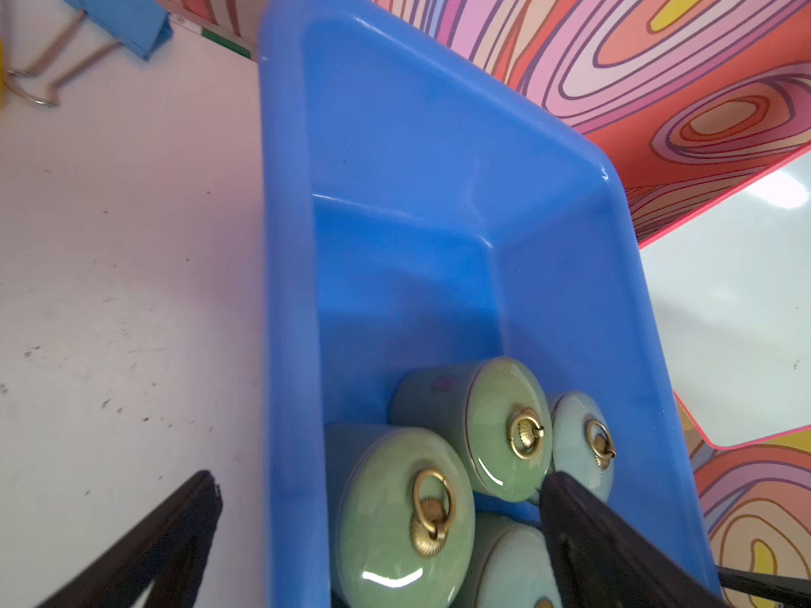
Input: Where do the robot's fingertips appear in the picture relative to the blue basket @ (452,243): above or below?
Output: Below.
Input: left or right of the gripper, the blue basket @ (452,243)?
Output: Right.
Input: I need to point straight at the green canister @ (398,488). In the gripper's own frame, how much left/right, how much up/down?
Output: 0.009 m right and 0.049 m down.
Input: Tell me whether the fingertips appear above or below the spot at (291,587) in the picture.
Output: Above.
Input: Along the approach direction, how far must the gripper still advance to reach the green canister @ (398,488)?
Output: 0.036 m.
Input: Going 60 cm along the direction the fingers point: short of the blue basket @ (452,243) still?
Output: No.
